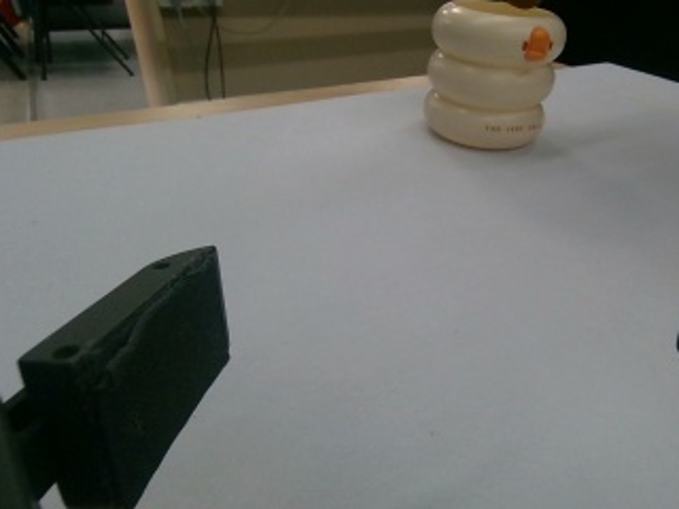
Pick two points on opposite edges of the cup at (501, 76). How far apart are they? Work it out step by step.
Physical size ~ 9.8 cm
Edges: (429, 64), (552, 86)
Apparent size = sqrt((552 - 429)**2 + (86 - 64)**2) = 125 px
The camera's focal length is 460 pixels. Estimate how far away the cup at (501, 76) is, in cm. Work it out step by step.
Depth = focal length * physical size / apparent size = 460 * 9.8 / 125 = 36.1 cm
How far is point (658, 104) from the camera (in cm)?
52.4
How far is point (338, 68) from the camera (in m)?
1.64
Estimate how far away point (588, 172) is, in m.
0.36
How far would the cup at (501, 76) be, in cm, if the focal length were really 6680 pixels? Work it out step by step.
Depth = focal length * physical size / apparent size = 6680 * 9.8 / 125 = 523.7 cm
